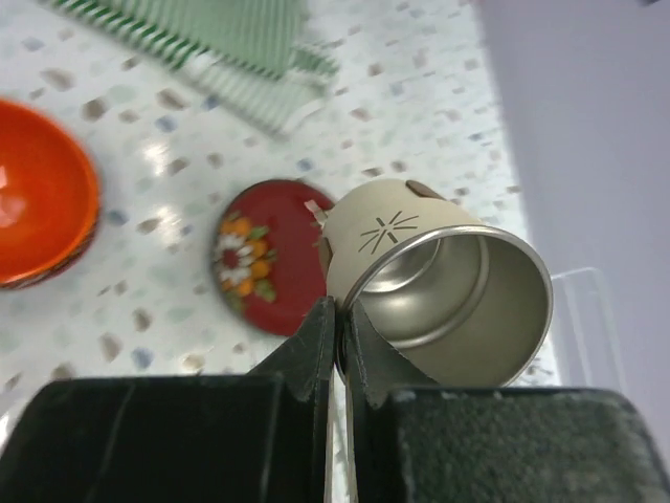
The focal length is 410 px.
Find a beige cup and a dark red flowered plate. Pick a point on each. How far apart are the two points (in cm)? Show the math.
Beige cup: pixel (450, 287), depth ~ 18.7 cm
Dark red flowered plate: pixel (266, 269), depth ~ 40.4 cm
Gap in the image plane ~ 12.4 cm
Depth gap = 40.4 - 18.7 = 21.7 cm
Total distance = sqrt(gap in the image plane**2 + depth gap**2) = sqrt(12.4**2 + 21.7**2) = 25.0 cm
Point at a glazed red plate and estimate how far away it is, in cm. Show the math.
Location: (47, 175)
Opposite edges: (49, 119), (49, 277)
Apparent span = 277 - 119 = 158 px
Real span ~ 10.2 cm
Depth = focal length * real span / apparent span = 410 * 10.2 / 158 = 26.5 cm
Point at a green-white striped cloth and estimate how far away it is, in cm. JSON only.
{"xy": [245, 51], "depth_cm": 41.9}
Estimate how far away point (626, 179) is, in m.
0.554
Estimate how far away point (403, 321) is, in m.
0.189
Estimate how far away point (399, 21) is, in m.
0.576
